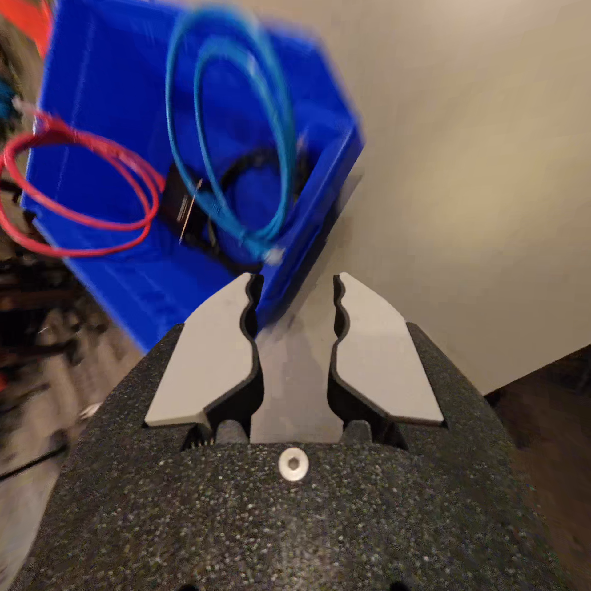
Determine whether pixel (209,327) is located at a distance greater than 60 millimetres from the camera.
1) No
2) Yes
2
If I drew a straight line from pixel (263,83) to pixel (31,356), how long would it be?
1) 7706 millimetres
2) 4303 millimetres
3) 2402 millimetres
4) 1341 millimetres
3
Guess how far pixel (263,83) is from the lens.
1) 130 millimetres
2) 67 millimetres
1
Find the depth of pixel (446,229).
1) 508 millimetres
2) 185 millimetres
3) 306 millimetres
2
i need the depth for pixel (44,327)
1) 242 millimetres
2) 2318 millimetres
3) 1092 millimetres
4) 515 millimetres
2
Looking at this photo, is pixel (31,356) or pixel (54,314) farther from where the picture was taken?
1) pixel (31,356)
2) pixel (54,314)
2
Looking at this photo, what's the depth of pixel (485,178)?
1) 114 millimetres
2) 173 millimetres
2
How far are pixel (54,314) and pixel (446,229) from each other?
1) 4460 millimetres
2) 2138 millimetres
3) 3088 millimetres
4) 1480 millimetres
3
